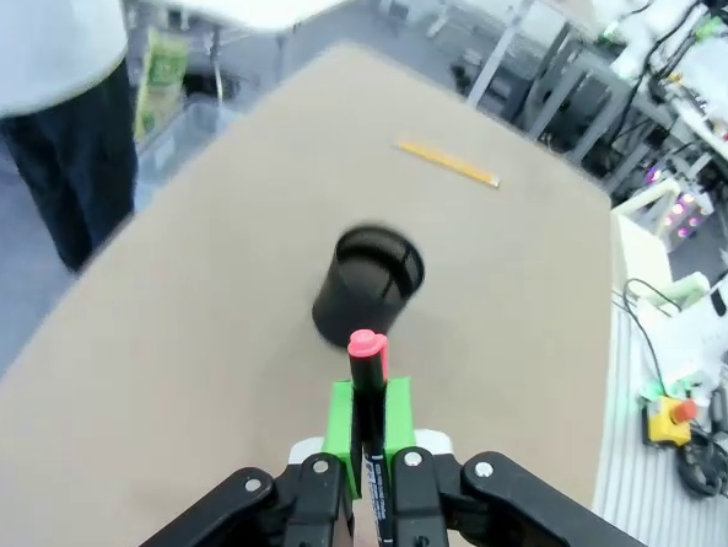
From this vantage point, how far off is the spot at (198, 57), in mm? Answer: Roughly 2079 millimeters.
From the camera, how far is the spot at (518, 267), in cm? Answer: Its depth is about 58.2 centimeters.
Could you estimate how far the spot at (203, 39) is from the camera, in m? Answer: It's 2.210 meters away.
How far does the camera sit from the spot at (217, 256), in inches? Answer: I'd say 18.0 inches.
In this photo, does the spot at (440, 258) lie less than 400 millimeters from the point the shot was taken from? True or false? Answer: false
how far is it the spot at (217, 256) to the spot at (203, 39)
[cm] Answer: Close to 233.0 centimeters.
